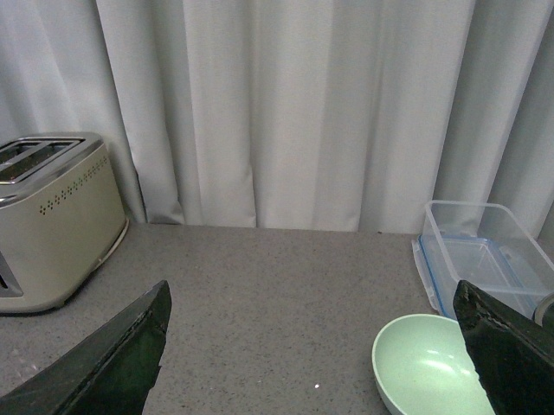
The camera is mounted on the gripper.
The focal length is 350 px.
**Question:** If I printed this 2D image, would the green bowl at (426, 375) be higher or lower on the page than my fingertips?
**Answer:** lower

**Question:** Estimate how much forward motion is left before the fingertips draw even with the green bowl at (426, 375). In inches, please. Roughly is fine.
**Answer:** around 6in

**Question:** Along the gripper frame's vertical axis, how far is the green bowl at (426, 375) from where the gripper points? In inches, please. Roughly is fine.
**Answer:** down 11in

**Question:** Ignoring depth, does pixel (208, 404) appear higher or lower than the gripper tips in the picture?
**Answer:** lower

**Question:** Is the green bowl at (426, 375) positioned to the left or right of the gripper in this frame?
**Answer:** right

